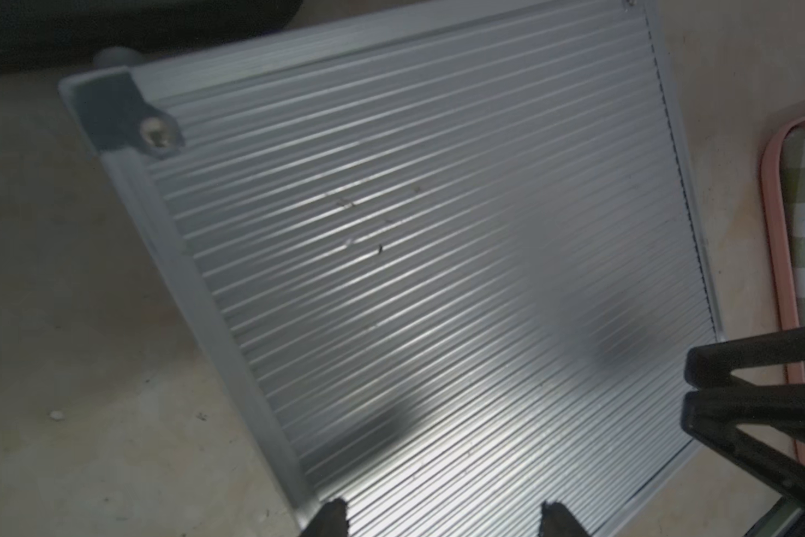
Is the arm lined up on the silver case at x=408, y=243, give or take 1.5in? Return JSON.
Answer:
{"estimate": false}
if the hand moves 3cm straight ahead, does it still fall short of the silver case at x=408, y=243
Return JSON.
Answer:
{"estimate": true}
